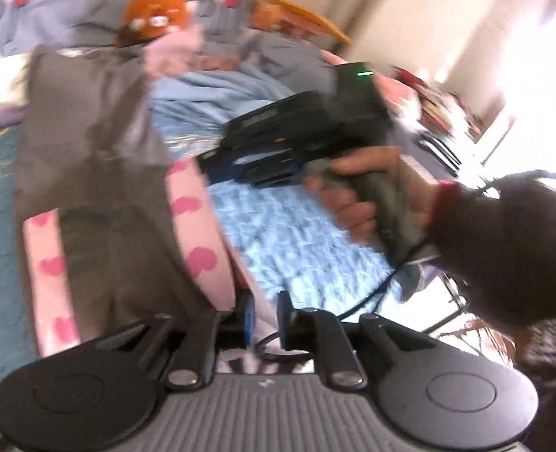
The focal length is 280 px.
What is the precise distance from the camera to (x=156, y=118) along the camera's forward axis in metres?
0.40

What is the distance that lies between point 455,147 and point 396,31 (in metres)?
0.47

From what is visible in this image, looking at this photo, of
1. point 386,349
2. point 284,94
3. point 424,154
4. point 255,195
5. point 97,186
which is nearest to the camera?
point 386,349

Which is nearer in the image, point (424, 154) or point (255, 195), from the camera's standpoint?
point (255, 195)

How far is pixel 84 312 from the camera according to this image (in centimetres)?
16.1

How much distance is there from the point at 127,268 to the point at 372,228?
198mm

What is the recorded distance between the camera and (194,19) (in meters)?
0.59

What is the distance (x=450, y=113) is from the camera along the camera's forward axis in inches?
27.02

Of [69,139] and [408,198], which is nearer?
[408,198]

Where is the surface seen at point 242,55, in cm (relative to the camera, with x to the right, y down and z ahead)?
(-9.6, -48.6, 68.7)

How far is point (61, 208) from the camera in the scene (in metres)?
0.20

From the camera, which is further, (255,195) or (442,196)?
(255,195)

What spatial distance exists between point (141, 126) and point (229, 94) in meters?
0.20

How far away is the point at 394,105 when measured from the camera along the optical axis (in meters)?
0.51

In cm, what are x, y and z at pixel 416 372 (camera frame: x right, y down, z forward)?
(3.6, 3.7, 5.8)

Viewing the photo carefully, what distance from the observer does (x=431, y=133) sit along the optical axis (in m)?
0.49

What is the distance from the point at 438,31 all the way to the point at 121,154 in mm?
1126

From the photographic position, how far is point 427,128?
682mm

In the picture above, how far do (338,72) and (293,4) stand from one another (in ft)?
2.17

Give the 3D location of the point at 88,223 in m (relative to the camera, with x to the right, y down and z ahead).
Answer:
(-0.167, -0.002, 0.207)

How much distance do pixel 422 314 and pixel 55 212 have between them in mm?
1110

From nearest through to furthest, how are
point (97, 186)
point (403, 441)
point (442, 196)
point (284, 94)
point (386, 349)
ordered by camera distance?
1. point (403, 441)
2. point (386, 349)
3. point (442, 196)
4. point (97, 186)
5. point (284, 94)

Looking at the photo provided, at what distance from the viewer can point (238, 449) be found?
39 millimetres
